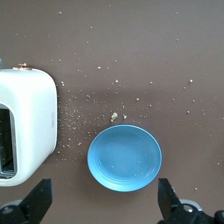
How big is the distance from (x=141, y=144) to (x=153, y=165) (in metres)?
0.070

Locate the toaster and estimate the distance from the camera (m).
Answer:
(26, 121), 0.329 m

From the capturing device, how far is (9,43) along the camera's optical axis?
443 millimetres

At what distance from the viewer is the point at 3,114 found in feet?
1.111

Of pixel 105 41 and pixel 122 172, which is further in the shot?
pixel 122 172

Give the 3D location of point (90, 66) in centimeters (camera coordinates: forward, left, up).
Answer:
(44.8, 5.3, 11.2)

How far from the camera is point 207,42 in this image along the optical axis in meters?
0.422

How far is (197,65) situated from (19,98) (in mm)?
398

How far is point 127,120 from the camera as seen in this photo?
1.571 feet

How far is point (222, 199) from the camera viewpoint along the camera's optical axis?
0.526 m

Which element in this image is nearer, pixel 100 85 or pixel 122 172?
pixel 100 85

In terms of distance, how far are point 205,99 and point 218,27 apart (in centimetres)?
16.9

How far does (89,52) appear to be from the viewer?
1.446 ft

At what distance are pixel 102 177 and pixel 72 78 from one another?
282mm

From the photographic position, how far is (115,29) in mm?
425

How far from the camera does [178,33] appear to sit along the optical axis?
1.380ft

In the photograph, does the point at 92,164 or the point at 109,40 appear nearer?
the point at 109,40

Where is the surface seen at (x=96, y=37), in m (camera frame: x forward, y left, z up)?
(0.431, 0.037, 0.177)
